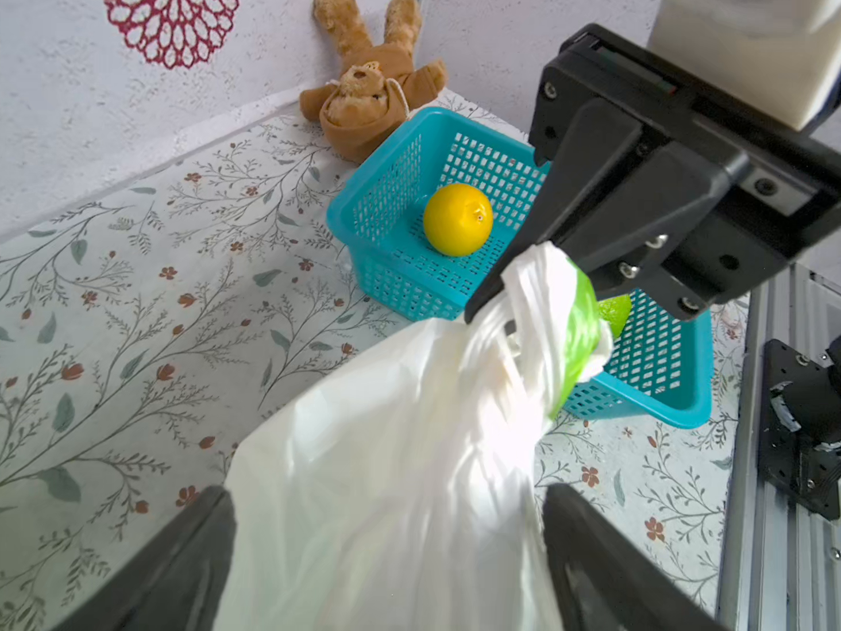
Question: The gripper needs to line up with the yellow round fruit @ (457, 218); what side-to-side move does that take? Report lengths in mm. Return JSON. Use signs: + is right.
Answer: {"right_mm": 68}

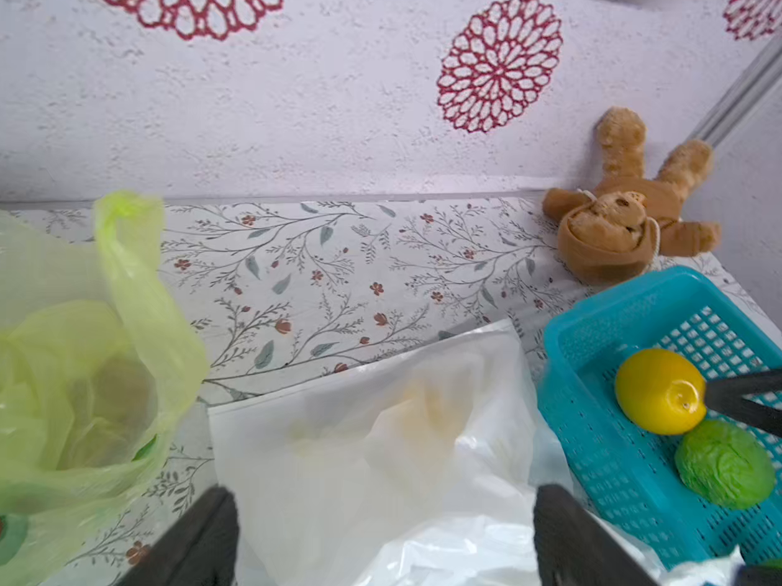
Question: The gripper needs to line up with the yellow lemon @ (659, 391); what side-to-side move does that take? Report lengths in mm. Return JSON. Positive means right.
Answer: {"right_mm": 269}

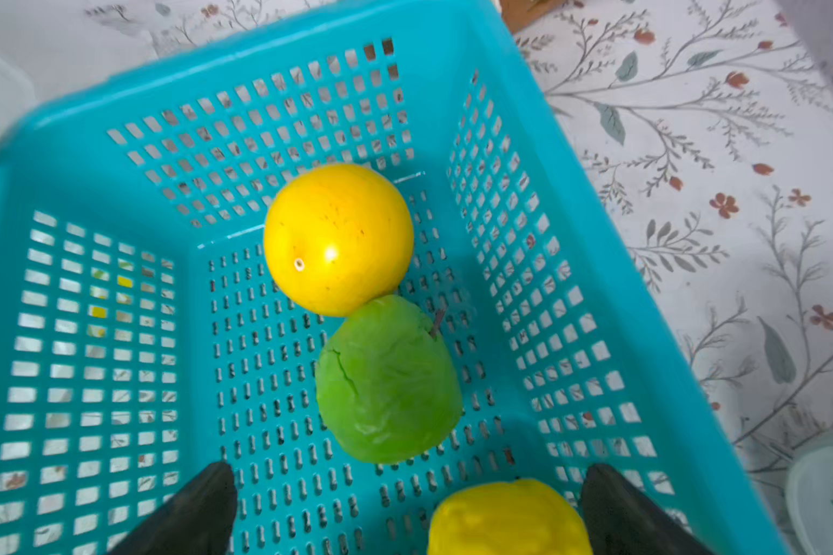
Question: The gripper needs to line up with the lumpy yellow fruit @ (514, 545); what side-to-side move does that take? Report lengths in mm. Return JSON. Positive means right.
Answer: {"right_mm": 40}

